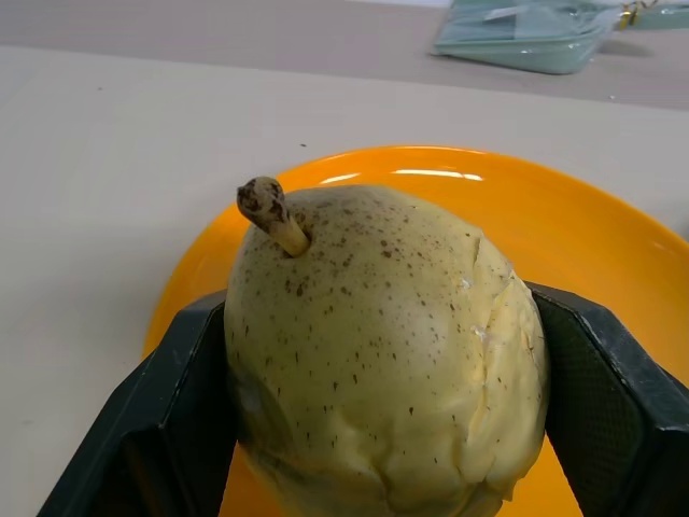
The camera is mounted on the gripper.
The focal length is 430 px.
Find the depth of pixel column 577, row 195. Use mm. That's 187 millimetres.
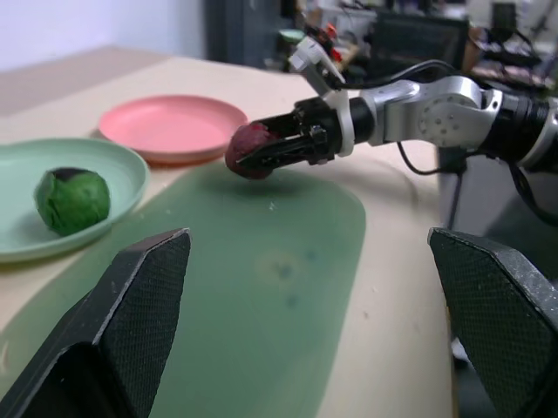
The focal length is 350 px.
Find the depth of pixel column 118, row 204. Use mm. That's 333 millimetres.
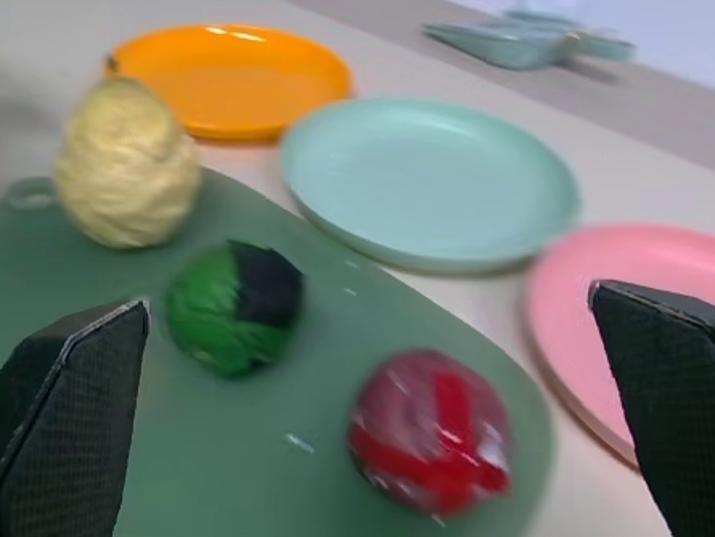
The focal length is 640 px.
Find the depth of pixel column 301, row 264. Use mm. That's 349 millimetres.
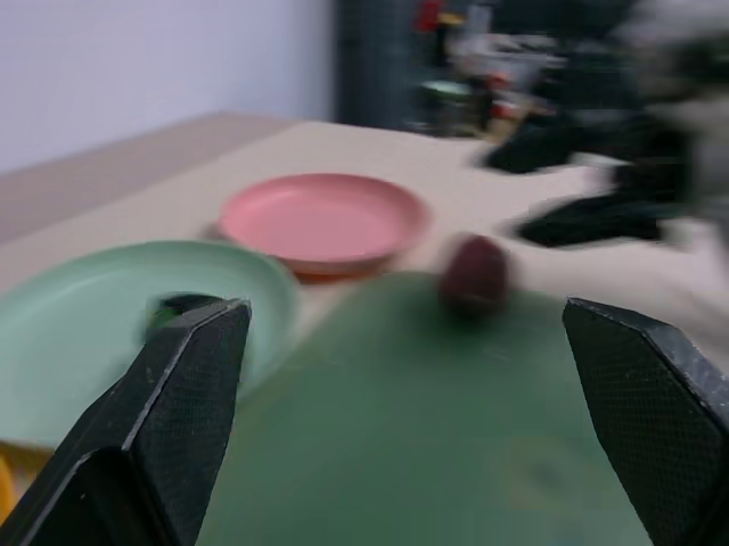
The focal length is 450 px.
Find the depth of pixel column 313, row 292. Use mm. That's 334 millimetres.
